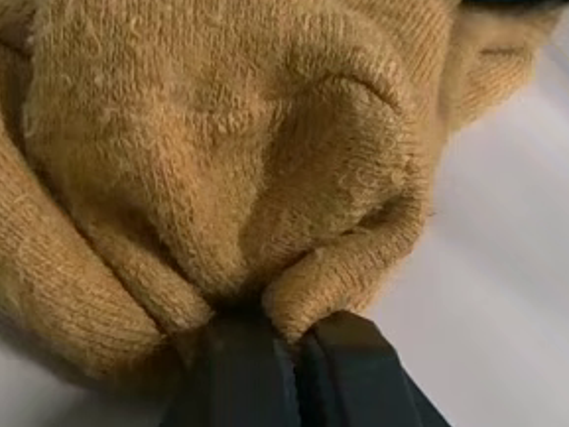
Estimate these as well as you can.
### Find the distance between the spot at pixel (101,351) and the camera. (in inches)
3.3 inches

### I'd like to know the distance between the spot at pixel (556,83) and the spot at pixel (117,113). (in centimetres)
14.9 centimetres

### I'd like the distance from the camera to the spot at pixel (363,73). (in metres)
0.085 metres

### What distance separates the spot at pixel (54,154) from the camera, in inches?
3.2 inches

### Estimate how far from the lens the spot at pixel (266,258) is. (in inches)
3.5 inches

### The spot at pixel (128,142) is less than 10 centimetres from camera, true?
yes

